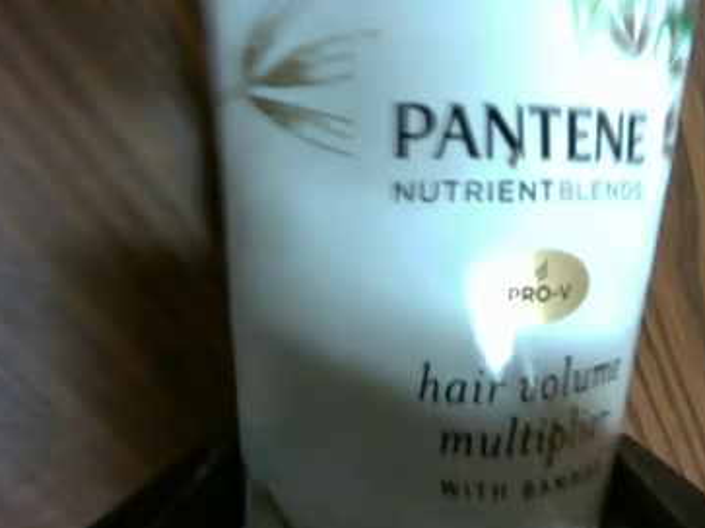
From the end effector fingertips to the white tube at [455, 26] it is 7 cm.
